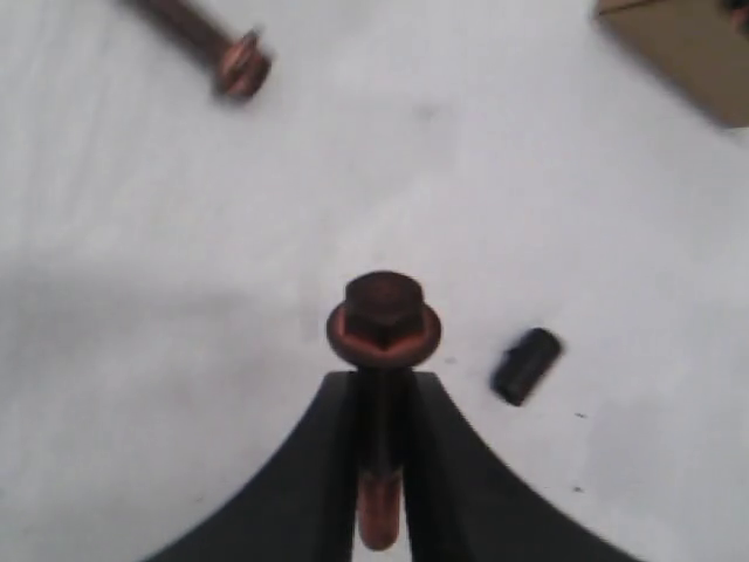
> How long is the small cylinder at (x=523, y=365), as best you can tell?
3.4 centimeters.
> Which one is more distant from the lens: the bolt at (x=242, y=64) or the small cylinder at (x=523, y=365)?
The small cylinder.
> What's the actual width across the small cylinder at (x=523, y=365)?
1.9 centimeters.
> What is the Euclidean distance between the small cylinder at (x=523, y=365) and the bolt at (x=242, y=64)?
16.4 centimeters.
